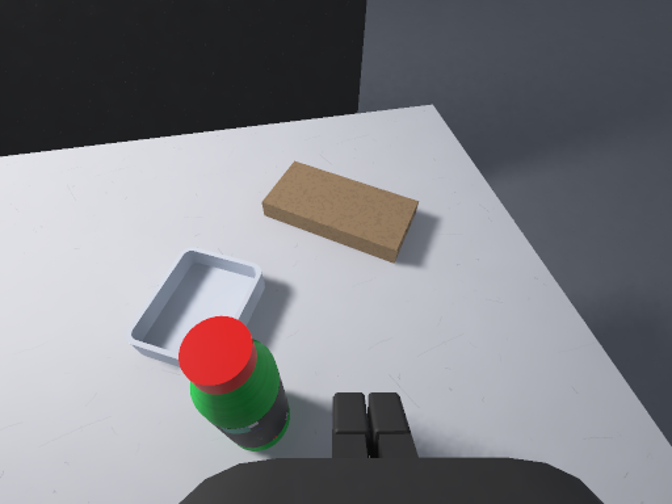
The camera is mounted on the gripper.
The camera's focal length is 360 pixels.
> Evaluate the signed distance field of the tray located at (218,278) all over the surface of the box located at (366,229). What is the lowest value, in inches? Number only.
2.5
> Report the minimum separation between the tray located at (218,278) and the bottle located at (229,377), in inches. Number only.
0.8
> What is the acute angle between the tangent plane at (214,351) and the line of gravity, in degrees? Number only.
90
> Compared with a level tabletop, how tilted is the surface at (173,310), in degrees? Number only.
0
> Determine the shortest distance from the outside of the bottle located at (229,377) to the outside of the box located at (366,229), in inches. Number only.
5.5
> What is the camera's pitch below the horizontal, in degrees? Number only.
54
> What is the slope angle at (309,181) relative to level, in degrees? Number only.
0
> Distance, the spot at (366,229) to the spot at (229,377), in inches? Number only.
8.2
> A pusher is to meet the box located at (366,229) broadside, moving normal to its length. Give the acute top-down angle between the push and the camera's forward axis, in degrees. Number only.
24
